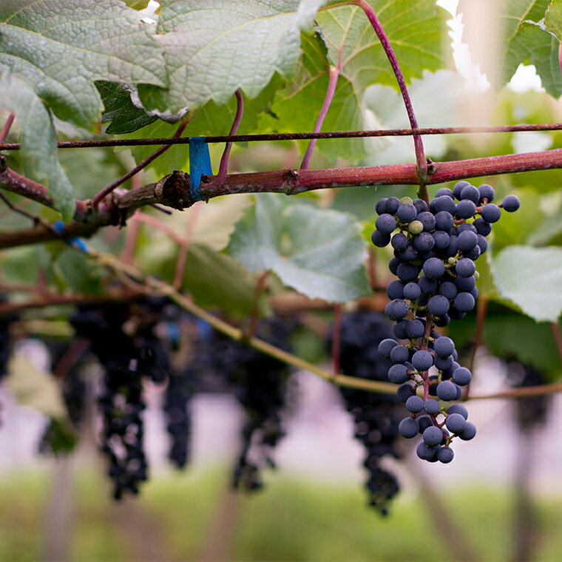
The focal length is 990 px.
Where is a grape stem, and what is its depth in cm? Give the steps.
Pixel: (322, 109)
Edges: (303, 168), (340, 49)
Size in the image = sqrt((340 - 303)^2 + (168 - 49)^2) = 125 px
Physical size: about 9.1 cm
Depth = focal length * physical size / size in the image = 990 * 9.1 / 125 = 72.1 cm
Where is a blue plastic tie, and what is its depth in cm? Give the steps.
Pixel: (198, 164)
Edges: (196, 200), (200, 137)
Size in the image = sqrt((200 - 196)^2 + (200 - 137)^2) = 63 px
Physical size: about 4.2 cm
Depth = focal length * physical size / size in the image = 990 * 4.2 / 63 = 66.0 cm
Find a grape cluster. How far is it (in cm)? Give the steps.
Pixel: (433, 303)
Edges: (424, 458), (442, 188)
Size in the image = sqrt((442 - 424)^2 + (458 - 188)^2) = 271 px
Physical size: about 16.7 cm
Depth = focal length * physical size / size in the image = 990 * 16.7 / 271 = 61.0 cm
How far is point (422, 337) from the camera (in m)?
0.603
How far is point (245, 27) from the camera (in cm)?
63.2
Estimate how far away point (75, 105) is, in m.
0.610
